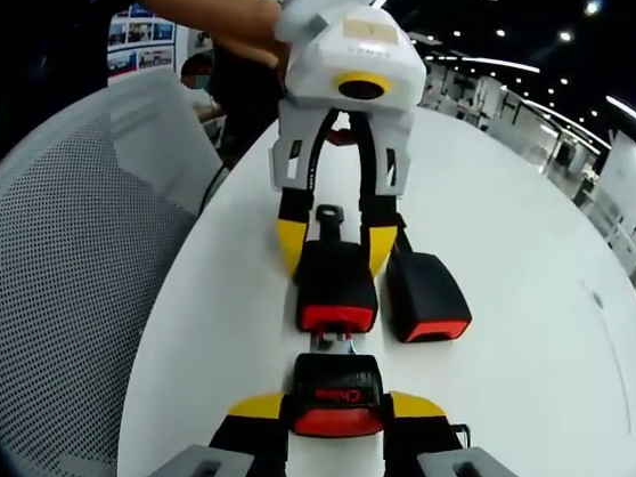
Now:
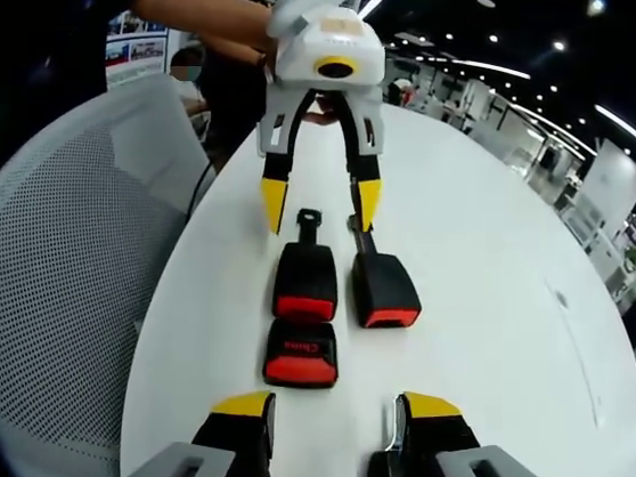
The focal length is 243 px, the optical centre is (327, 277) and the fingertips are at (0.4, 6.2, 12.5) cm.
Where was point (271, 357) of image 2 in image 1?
[301, 387]
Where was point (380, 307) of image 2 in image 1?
[425, 319]
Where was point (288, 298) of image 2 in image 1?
[315, 307]
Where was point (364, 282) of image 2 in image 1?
[403, 289]
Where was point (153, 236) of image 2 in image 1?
[158, 237]
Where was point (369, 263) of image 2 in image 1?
[408, 265]
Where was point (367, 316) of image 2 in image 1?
[410, 329]
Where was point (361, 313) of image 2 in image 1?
[401, 325]
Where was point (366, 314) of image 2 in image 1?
[408, 327]
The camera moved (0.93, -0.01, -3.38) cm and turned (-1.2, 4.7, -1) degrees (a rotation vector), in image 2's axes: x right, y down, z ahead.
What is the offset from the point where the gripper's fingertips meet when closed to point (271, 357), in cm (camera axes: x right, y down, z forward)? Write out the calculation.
Match in image 1: (301, 387)
Lens distortion: small
Corrected for the turn = (301, 387) rotated by (1.2, -4.7, 1) degrees = (279, 382)
Parallax in y = 382 - 357 = 25 px
Pixels from centre = 382 - 277 = 105 px
Depth = (focal length * move down - pixels from centre * move ahead) / parallax = (243 * (-0.01) - 105 * (-3.38)) / 25 = (-2.43 - (-354.9)) / 25 = 352.47 / 25 = 14.1 cm
Right of the camera: about -3.4 cm
Down from the camera: about 5.0 cm
From the fingertips = (right, down, depth) - fingertips = (-3.4, 5.0, 14.1) - (0.4, 6.2, 12.5) = (-3.8, -1.2, 1.6) cm
Would the fingertips close on that exact spot? no
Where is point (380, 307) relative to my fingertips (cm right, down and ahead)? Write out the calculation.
Match in image 1: (425, 319)
Lens distortion: too large to triangulate
Depth: about 18.6 cm
Right of the camera = (x - centre x) * depth / focal length = (380 - 327) * 18.6 / 243 = 4.1 cm
Down from the camera = (y - centre y) * depth / focal length = (307 - 277) * 18.6 / 243 = 2.3 cm
From the fingertips = (right, down, depth) - fingertips = (4.1, 2.3, 18.6) - (0.4, 6.2, 12.5) = (3.7, -3.9, 6.1) cm
Would the fingertips close on that exact spot? no
